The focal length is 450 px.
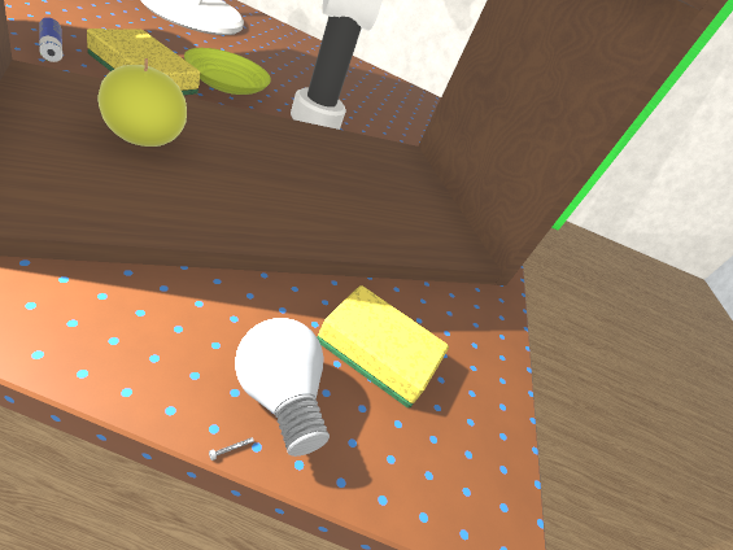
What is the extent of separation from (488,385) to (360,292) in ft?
0.444

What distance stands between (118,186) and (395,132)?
1.448 feet

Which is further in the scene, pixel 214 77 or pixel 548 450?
pixel 548 450

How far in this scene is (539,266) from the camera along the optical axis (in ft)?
8.040

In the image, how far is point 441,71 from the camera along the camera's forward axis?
259.2cm

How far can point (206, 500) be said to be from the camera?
1.071 meters

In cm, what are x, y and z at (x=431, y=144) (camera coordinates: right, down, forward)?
(9.1, -18.0, 62.7)

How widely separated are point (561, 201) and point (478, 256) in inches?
4.08

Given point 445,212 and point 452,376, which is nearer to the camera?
point 452,376

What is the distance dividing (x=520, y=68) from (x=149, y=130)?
37.3 cm

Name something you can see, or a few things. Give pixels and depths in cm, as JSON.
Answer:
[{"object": "battery", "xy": [51, 39], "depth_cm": 49.9}, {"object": "bulb", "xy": [286, 379], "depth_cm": 26.5}, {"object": "sponge", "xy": [135, 51], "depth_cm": 53.2}]

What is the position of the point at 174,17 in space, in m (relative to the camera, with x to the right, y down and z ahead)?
(-0.292, -0.393, 0.699)

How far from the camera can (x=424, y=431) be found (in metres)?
0.327

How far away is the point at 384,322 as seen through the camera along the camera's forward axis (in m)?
0.355

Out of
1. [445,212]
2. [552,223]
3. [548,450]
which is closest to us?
[552,223]

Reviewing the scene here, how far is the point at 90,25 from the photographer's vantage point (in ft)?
1.981

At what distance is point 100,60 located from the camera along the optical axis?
1.764 feet

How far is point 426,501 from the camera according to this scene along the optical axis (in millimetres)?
289
